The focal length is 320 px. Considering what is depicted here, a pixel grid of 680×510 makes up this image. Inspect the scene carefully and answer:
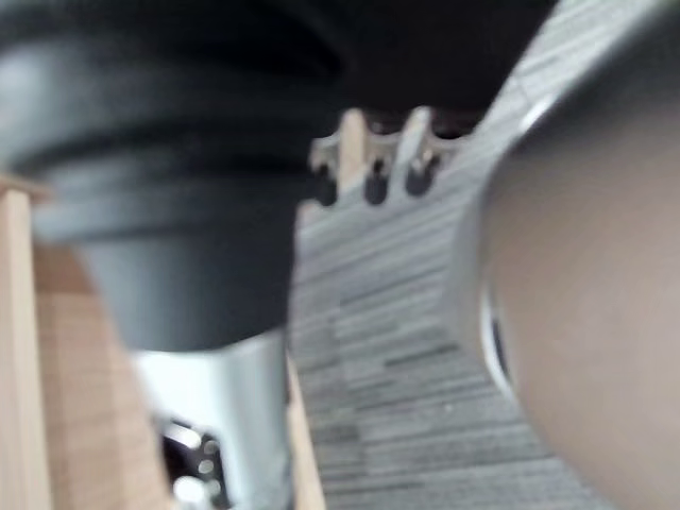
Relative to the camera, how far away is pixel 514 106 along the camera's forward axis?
1.916 feet

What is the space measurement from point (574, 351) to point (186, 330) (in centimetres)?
9.1

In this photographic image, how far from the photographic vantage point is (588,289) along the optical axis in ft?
0.247

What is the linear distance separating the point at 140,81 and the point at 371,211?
26.11 inches

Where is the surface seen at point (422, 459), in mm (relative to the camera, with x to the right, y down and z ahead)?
(164, 347, 574)

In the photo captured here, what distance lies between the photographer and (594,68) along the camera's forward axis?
0.237 ft

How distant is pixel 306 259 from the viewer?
74.3cm

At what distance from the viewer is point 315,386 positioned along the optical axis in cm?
69.0

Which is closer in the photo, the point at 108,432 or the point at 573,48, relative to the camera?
the point at 573,48

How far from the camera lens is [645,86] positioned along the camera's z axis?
0.205 feet

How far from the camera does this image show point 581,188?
0.073 metres

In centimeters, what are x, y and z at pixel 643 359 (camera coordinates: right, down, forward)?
(6.9, 2.1, 6.9)

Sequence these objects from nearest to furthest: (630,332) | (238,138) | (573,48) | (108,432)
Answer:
(238,138) < (630,332) < (573,48) < (108,432)

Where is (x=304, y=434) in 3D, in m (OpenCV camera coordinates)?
(-0.056, 0.352, 0.673)

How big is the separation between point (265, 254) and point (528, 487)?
0.650 m

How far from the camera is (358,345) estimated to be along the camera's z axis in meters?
0.658

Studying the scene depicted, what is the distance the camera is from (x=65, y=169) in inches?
1.66

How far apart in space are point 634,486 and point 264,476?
0.094 m

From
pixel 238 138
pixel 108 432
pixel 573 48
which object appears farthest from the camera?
pixel 108 432

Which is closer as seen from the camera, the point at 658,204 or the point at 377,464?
the point at 658,204

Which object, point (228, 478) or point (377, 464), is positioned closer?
point (228, 478)

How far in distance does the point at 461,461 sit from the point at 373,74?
0.647 m

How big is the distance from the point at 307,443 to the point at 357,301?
316 millimetres
